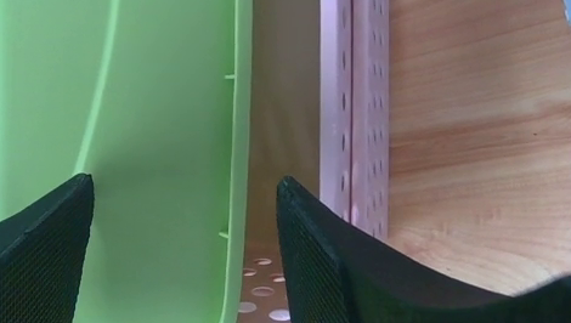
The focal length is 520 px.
> Of the point at (382, 33) and the point at (252, 306), which lies nearer to the camera?
A. the point at (382, 33)
B. the point at (252, 306)
B
> Less than 0.3 meters from the camera: is that where the point at (171, 115) is?
A. Yes
B. No
A
> Depth to the point at (337, 244), please.
A. 0.10 meters
B. 0.18 meters
A
> Tell me the distance from the viewpoint to the point at (332, 261).
A. 0.09 meters
B. 0.05 meters
C. 0.02 meters
D. 0.01 meters
A
> Could you estimate how far the point at (96, 321) is from the camera?
A. 0.34 meters
B. 0.16 meters
C. 0.72 meters
D. 1.54 meters
B
> Please verify whether the lens is less than 0.1 meters from the point at (359, 315).
A. No
B. Yes
B
